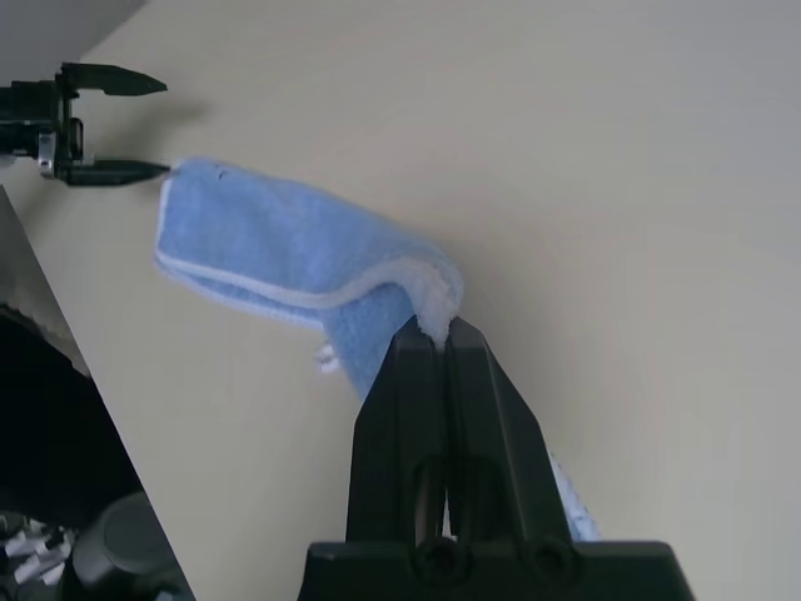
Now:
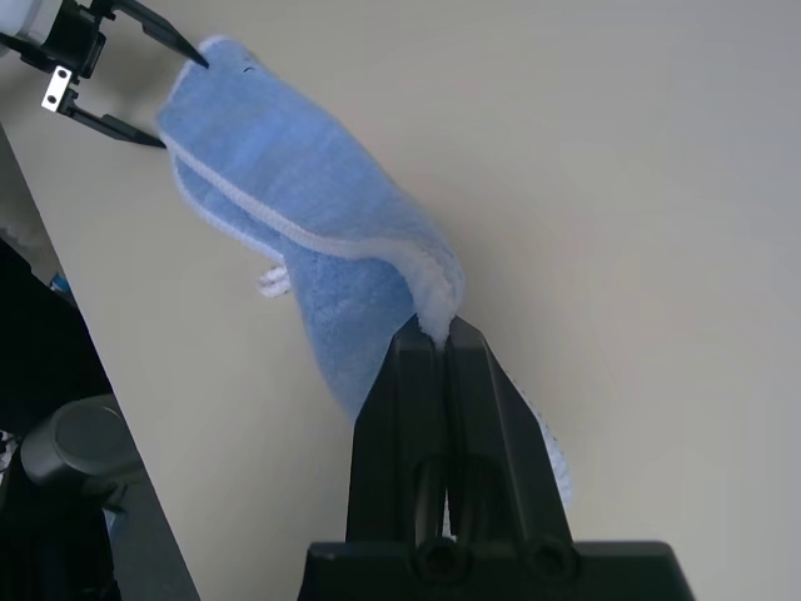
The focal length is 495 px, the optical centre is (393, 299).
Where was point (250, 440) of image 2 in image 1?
[279, 541]
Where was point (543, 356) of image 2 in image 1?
[555, 429]
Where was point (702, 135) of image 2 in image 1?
[682, 186]
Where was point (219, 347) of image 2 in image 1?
[240, 448]
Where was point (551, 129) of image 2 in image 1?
[532, 197]
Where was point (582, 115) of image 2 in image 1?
[561, 179]
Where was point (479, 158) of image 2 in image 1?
[467, 234]
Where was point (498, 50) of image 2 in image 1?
[472, 126]
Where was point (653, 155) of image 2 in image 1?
[636, 212]
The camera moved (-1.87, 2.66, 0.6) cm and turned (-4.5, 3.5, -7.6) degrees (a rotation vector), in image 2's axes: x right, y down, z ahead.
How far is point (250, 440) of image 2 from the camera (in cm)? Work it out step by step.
In image 1: (279, 541)
Lens distortion: small
Without the rotation = (279, 541) rotated by (4.5, -3.5, 7.6) degrees = (223, 480)
Parallax in y = 480 - 440 = 40 px
Pixels from centre = 480 - 299 = 181 px
Depth = (focal length * move down - pixels from centre * move ahead) / parallax = (495 * 2.66 - 181 * 0.6) / 40 = (1316.7 - 108.6) / 40 = 1208.1 / 40 = 30.2 cm
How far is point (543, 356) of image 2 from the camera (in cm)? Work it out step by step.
In image 1: (555, 429)
Lens distortion: small
Without the rotation = (555, 429) rotated by (4.5, -3.5, 7.6) degrees = (504, 404)
Parallax in y = 404 - 356 = 48 px
Pixels from centre = 404 - 299 = 105 px
Depth = (focal length * move down - pixels from centre * move ahead) / parallax = (495 * 2.66 - 105 * 0.6) / 48 = (1316.7 - 63) / 48 = 1253.7 / 48 = 26.1 cm
